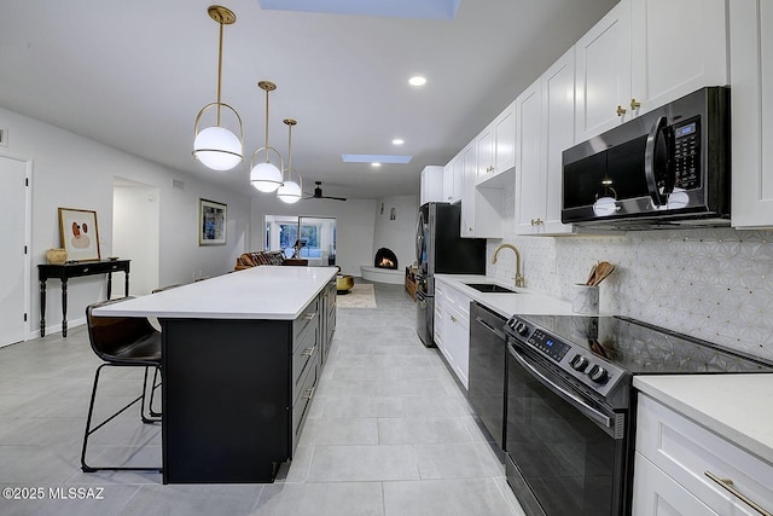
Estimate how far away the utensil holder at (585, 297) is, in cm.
191.0
